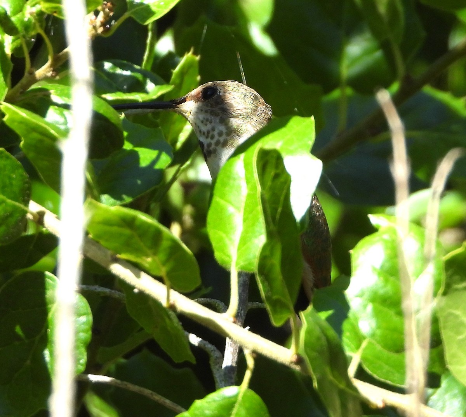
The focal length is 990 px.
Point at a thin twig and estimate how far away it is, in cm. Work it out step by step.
Pixel: (174, 297)
Edge pixels: (29, 207), (298, 370)
Span in the image = √((298 − 29)² + (370 − 207)²) = 315 px
Real span ≈ 6.9 cm
Distance = focal length × real span ÷ span in the image = 990 × 6.9 ÷ 315 = 21.7 cm
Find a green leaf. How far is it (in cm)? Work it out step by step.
Pixel: (278, 239)
Edge pixels: (272, 149), (282, 323)
Span in the image = √((282 − 272)² + (323 − 149)²) = 174 px
Real span ≈ 3.8 cm
Distance = focal length × real span ÷ span in the image = 990 × 3.8 ÷ 174 = 21.6 cm
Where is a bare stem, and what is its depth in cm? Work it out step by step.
Pixel: (240, 322)
Edge pixels: (226, 385), (245, 272)
Span in the image = √((245 − 226)² + (385 − 272)²) = 115 px
Real span ≈ 2.9 cm
Distance = focal length × real span ÷ span in the image = 990 × 2.9 ÷ 115 = 25.0 cm
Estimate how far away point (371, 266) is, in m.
0.234
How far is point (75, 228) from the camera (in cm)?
16.5
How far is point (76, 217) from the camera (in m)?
0.165
